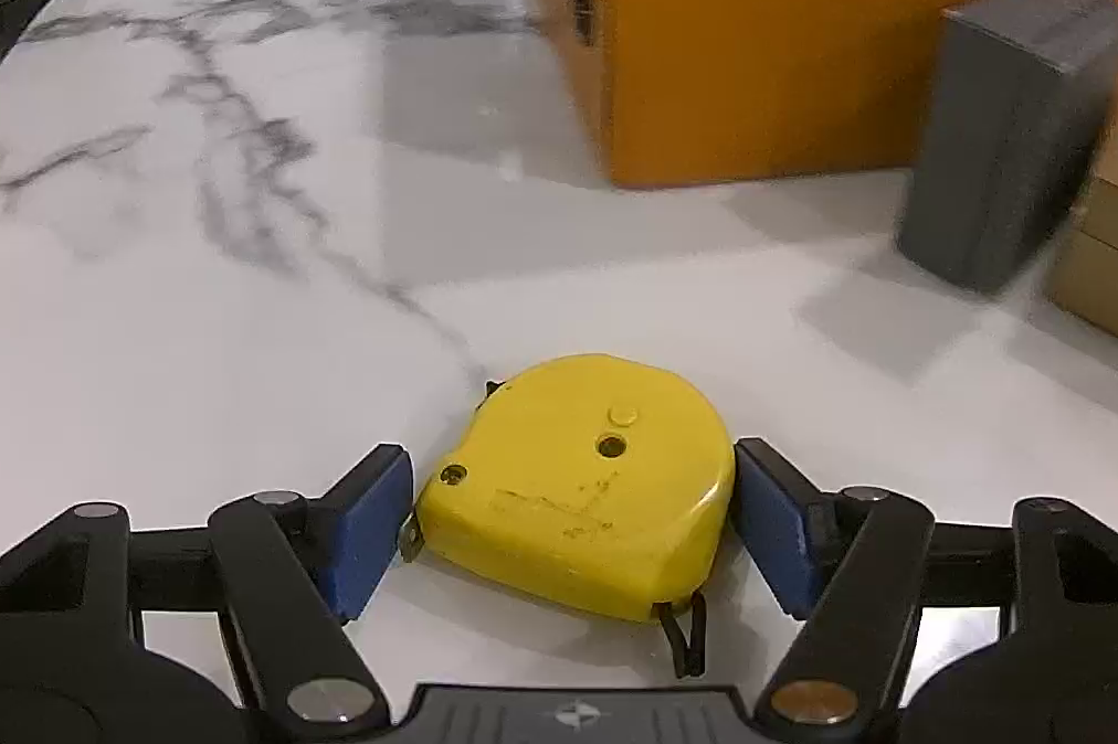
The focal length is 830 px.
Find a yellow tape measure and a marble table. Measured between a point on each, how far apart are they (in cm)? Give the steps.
Yellow tape measure: at (577, 489), depth ≈ 13.7 cm
Marble table: at (190, 211), depth ≈ 24.2 cm
Difference in the image plane ≈ 13.4 cm
Depth difference = 24.2 - 13.7 = 10.5 cm
Distance = √(difference in the image plane² + depth difference²) = √(13.4² + 10.5²) = 17.0 cm
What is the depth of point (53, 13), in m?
0.395
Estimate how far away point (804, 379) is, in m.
0.188
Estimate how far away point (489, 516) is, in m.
0.134
